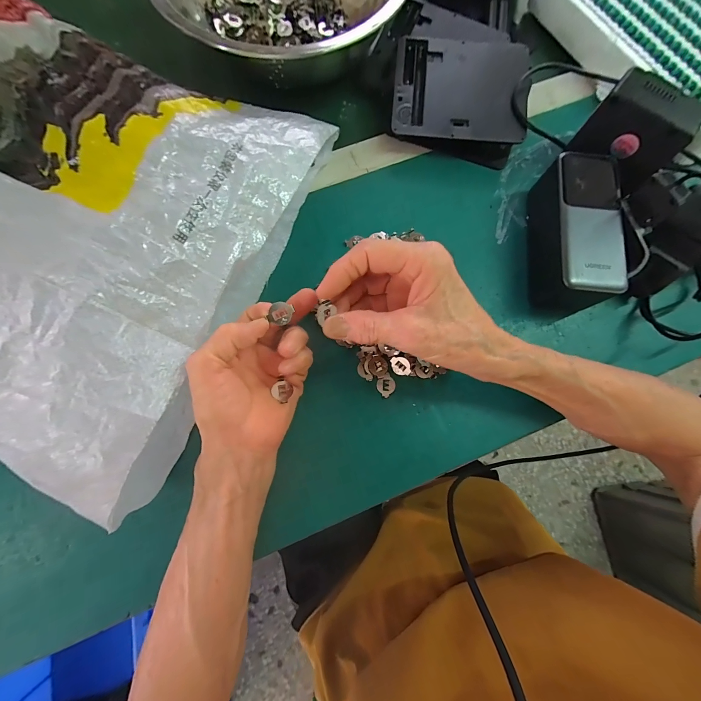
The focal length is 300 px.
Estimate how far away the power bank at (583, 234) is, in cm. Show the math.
Edges: (568, 151), (574, 313)
Actual size: about 14.8 cm
Size in pixels = sqrt((574 - 568)^2 + (313 - 151)^2) = 162 px
Depth = focal length * actual size / size in pixels = 300 * 14.8 / 162 = 27.4 cm
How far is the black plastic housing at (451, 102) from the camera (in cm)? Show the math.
Edges: (391, 131), (526, 132)
Actual size: about 14.1 cm
Size in pixels = sqrt((526 - 391)^2 + (132 - 131)^2) = 135 px
Depth = focal length * actual size / size in pixels = 300 * 14.1 / 135 = 31.3 cm
